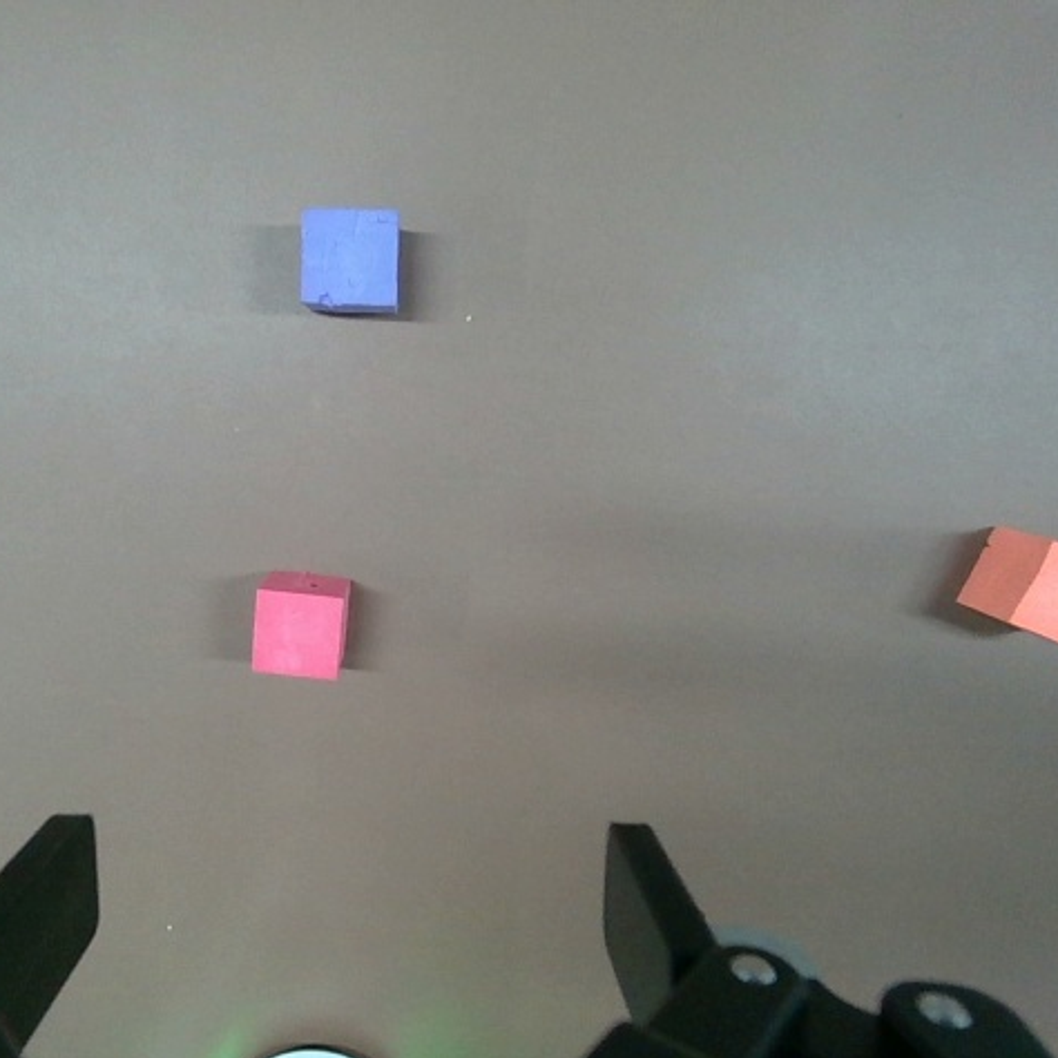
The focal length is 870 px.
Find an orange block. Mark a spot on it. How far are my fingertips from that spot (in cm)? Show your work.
Where the fingertips would meet: at (352, 872), depth ≈ 16.4 cm
Orange block: at (1036, 590), depth ≈ 58.0 cm
Forward = object depth − fingertip depth = 58.0 − 16.4 = 41.6 cm
Right of the fingertips ≈ 43.7 cm
Down from the fingertips ≈ -3.2 cm
Total distance = √(forward² + right² + down²) = √(41.6² + 43.7² + (-3.2)²) = 60.4 cm
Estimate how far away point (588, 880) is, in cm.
68.9
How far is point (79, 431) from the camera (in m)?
0.63
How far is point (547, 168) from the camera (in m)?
0.59
